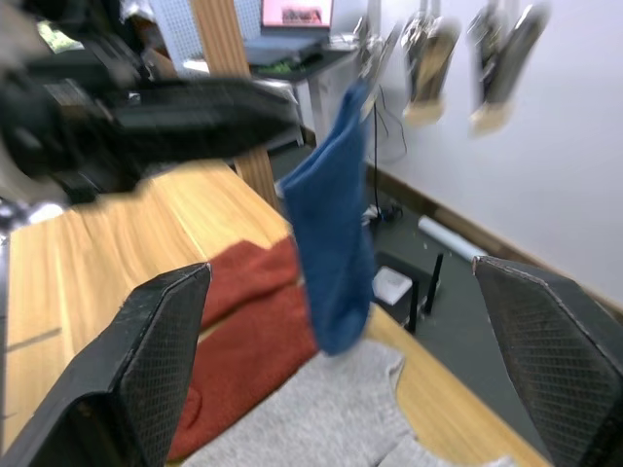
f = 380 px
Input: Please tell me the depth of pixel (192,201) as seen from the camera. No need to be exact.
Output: 51 cm
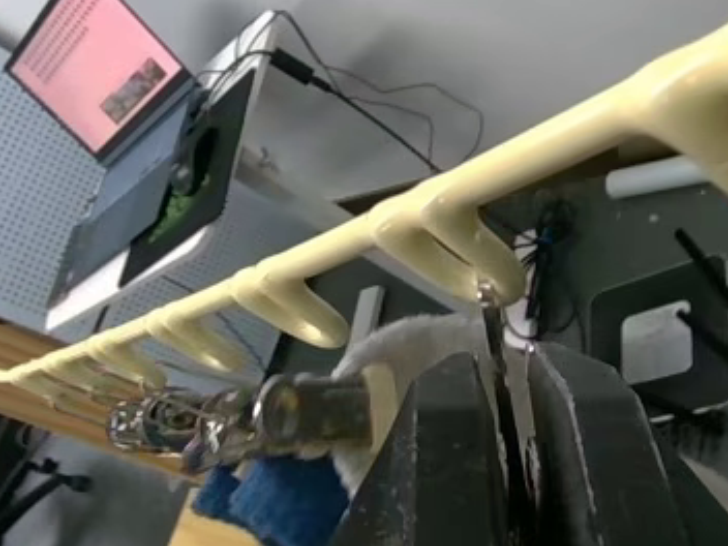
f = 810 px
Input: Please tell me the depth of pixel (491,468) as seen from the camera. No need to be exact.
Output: 7 cm
